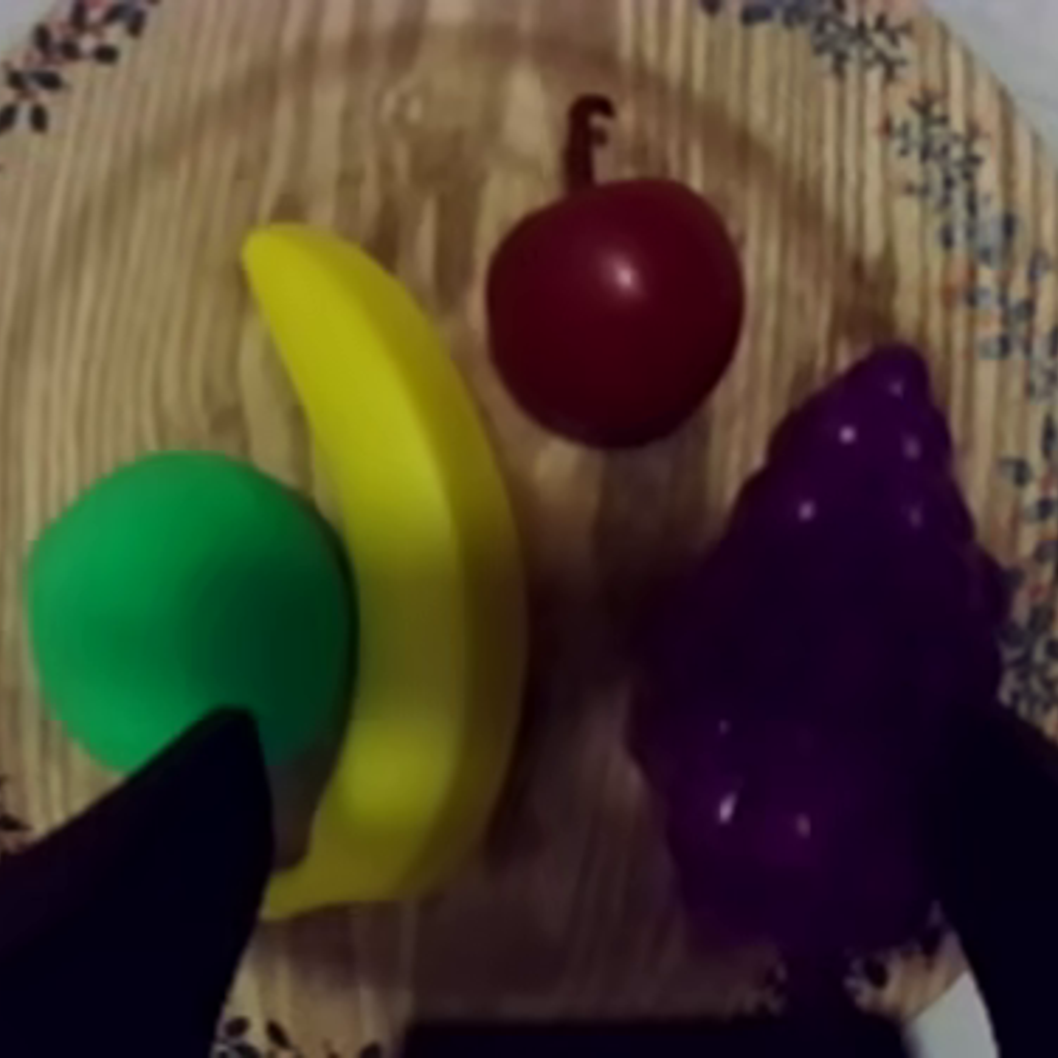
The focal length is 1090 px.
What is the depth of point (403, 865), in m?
0.224
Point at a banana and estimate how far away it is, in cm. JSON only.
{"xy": [398, 434], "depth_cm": 20.5}
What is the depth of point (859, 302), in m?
0.229
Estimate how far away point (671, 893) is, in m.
0.243
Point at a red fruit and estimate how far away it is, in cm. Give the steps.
Pixel: (614, 274)
Endpoints: (550, 425), (677, 184)
Size in pixels = sqrt((677 - 550)^2 + (425 - 184)^2) = 272 px
True size: about 5.3 cm
Distance from the camera = focal length * true size / size in pixels = 1090 * 5.3 / 272 = 21.2 cm
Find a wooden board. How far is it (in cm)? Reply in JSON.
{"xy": [175, 122], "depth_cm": 24.3}
